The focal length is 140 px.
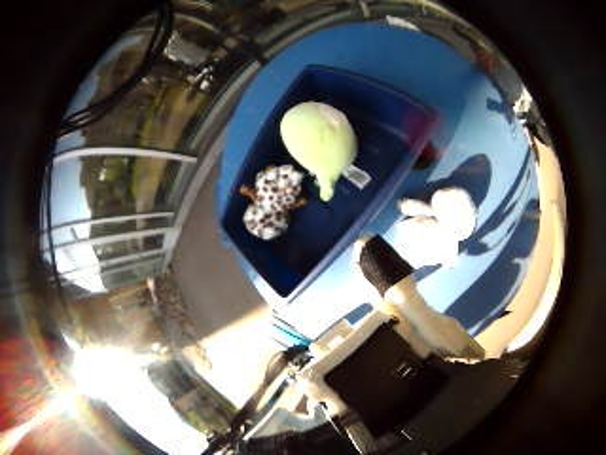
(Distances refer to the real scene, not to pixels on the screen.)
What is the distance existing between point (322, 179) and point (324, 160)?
3.4 centimetres

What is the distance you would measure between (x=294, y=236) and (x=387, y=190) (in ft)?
0.714

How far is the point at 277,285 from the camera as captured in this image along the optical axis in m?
0.267

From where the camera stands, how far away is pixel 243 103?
36.7cm

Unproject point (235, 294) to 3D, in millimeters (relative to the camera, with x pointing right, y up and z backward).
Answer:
(-866, -921, -1659)

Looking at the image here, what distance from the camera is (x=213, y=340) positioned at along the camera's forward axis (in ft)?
7.928

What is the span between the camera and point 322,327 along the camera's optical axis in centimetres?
33.8

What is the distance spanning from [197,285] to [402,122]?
316.3 cm

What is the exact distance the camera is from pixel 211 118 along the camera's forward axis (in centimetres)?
119.2

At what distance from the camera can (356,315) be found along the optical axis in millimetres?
295

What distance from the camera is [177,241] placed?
2.382 m

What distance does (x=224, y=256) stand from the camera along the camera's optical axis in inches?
64.92

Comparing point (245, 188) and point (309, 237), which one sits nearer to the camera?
point (245, 188)

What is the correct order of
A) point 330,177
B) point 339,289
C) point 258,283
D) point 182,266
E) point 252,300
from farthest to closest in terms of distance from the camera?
point 182,266
point 252,300
point 258,283
point 339,289
point 330,177

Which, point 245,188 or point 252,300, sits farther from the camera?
point 252,300

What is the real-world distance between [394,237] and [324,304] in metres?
0.225

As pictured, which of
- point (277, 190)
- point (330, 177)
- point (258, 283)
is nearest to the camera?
point (330, 177)

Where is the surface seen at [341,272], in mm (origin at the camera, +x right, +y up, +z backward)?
(85, -105, -300)

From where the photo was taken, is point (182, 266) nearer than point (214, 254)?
No

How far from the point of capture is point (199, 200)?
179.2 cm

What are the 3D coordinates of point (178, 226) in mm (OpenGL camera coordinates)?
(-2208, -48, -2082)

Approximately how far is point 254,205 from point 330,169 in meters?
0.161

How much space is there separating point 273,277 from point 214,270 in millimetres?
1998
